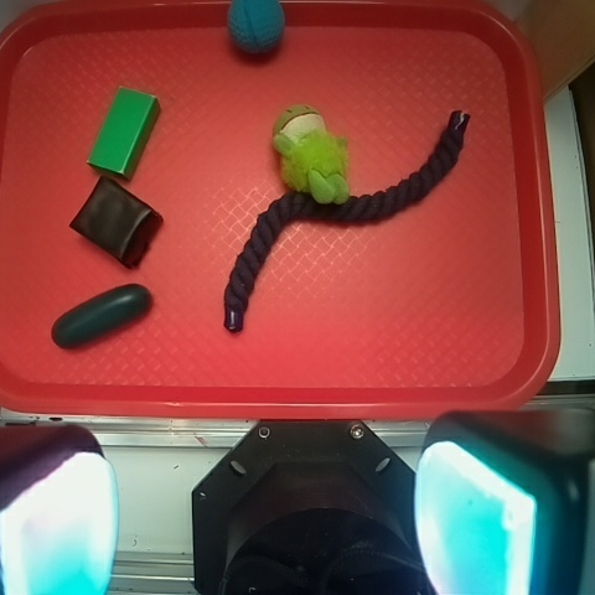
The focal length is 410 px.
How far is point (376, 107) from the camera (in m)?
0.298
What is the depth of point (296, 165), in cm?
26.3
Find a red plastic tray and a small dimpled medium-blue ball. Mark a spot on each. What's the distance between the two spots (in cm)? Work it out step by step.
Red plastic tray: at (262, 379), depth ~ 28.4 cm
Small dimpled medium-blue ball: at (257, 25), depth ~ 27.5 cm
Offset in the image plane ~ 24.7 cm
Depth offset = 28.4 - 27.5 = 0.9 cm
Total distance = sqrt(offset in the image plane**2 + depth offset**2) = sqrt(24.7**2 + 0.9**2) = 24.7 cm
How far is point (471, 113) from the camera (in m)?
0.297
